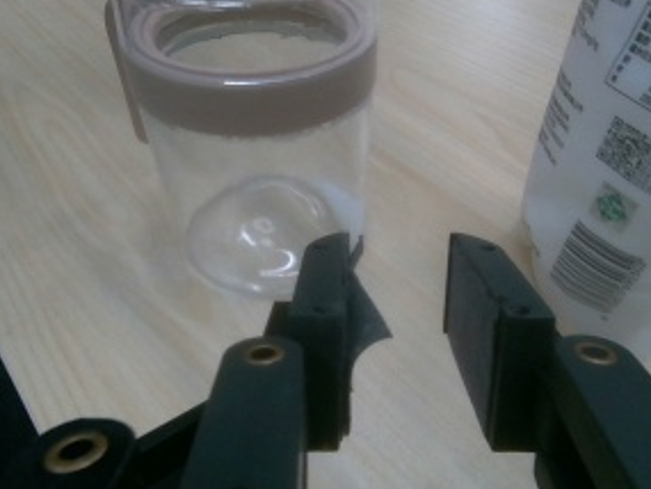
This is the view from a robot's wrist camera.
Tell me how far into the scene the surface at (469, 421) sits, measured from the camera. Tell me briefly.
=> From the lens, the surface at (469, 421) is about 16.3cm away.
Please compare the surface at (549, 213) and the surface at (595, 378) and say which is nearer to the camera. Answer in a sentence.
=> Between the surface at (549, 213) and the surface at (595, 378), the lens is nearest to the surface at (595, 378).
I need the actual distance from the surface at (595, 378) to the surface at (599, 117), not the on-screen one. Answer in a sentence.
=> The surface at (599, 117) lies at a distance from the surface at (595, 378) of about 11.0cm.
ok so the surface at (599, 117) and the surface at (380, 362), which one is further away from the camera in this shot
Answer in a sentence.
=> Comparing the surface at (599, 117) with the surface at (380, 362), the object at greater depth is the surface at (380, 362).
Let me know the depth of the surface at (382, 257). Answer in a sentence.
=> The distance between the lens and the surface at (382, 257) is 21.2cm.
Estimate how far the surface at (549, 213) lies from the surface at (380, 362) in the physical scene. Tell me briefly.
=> Straight-line distance, the surface at (380, 362) to the surface at (549, 213): 8.1cm.
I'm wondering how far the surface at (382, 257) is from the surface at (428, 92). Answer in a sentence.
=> The distance from the surface at (428, 92) to the surface at (382, 257) is 14.1cm.
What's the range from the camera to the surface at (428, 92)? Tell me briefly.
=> The surface at (428, 92) lies at roughly 30.4cm from the camera.
